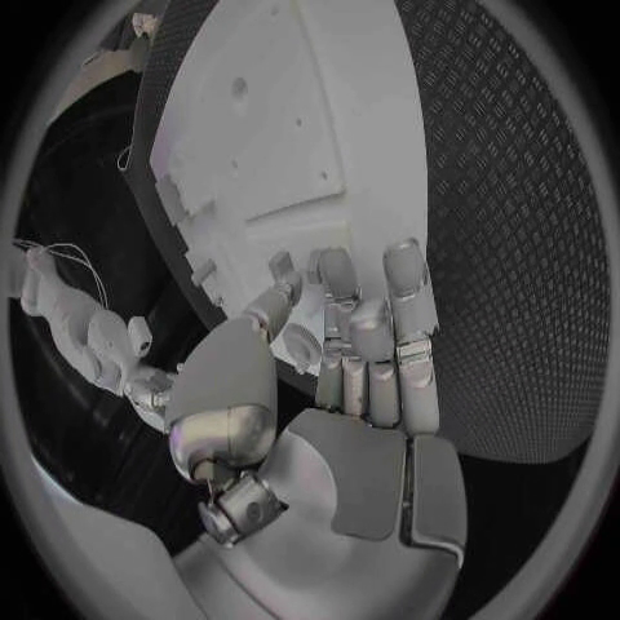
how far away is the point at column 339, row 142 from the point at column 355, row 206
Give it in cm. approx 3.5 cm
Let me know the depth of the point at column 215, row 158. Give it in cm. Approximately 12.8 cm.
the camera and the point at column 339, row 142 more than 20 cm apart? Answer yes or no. No
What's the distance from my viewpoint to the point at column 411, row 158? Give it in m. Estimated at 0.073 m.
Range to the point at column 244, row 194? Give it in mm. It's about 135 mm away.
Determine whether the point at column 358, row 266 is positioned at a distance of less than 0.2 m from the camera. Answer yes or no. Yes
